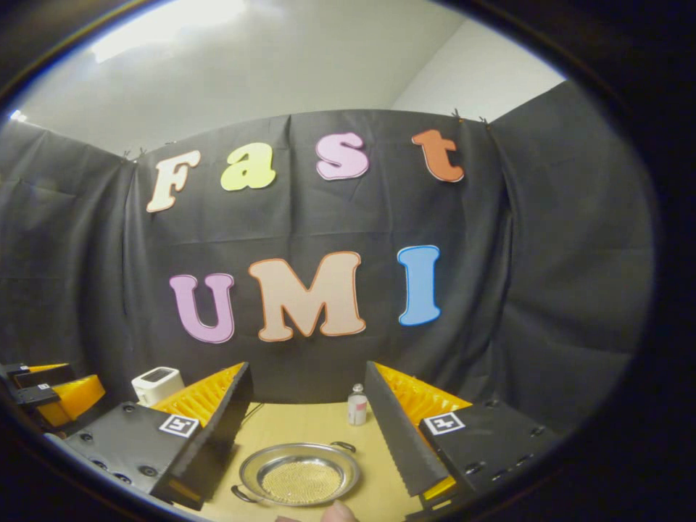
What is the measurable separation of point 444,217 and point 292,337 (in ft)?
2.447

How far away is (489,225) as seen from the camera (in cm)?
85.3

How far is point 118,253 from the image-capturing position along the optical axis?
61.5 cm

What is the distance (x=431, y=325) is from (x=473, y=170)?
2.572ft

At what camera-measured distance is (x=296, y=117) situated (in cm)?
81.0

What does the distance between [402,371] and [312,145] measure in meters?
1.037

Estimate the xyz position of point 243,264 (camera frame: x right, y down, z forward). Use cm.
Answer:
(-34.6, 1.4, 71.4)

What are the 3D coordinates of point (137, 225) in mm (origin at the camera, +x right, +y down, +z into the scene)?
(-854, -181, 653)

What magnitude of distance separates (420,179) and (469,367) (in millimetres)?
908

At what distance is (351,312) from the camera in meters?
0.748

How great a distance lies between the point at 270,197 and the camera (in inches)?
29.53

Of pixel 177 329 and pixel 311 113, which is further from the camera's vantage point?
pixel 311 113

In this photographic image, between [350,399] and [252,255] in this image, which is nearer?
[350,399]

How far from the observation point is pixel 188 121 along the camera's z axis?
1.212 meters

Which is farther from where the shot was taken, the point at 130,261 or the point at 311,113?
the point at 311,113

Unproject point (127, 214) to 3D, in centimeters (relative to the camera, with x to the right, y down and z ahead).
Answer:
(-94.0, -24.8, 64.4)

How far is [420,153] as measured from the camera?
33.89 inches

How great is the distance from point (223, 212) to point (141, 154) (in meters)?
0.727

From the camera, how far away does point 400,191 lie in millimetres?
822

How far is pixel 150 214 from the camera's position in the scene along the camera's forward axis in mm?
668

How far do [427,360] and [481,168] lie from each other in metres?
0.977
